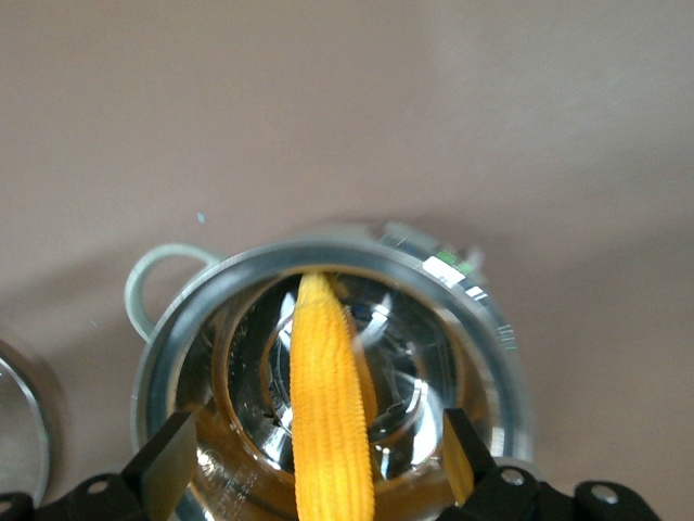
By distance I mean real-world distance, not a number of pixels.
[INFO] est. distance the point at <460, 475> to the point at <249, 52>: 35.0 cm
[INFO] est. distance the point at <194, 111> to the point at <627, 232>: 37.7 cm
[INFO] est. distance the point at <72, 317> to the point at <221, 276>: 23.8 cm
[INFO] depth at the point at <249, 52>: 35.1 cm
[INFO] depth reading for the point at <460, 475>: 12.5 cm
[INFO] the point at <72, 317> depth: 39.3 cm
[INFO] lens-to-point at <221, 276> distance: 25.1 cm
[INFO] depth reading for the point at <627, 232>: 34.0 cm
